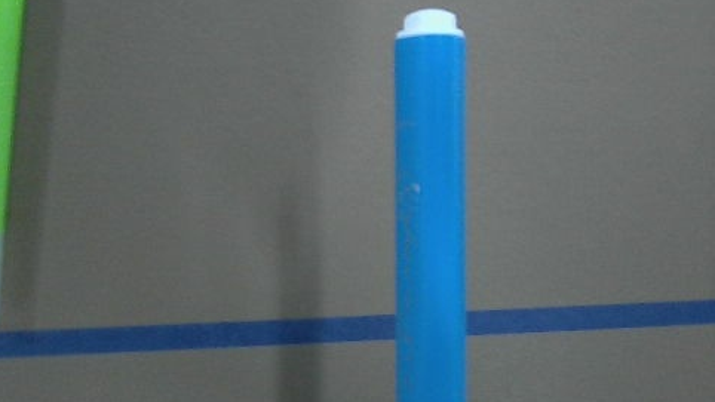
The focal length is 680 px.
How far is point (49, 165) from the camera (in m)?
0.26
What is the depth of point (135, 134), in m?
0.26
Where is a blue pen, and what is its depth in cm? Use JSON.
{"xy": [432, 45], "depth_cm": 13.3}
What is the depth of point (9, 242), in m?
0.26
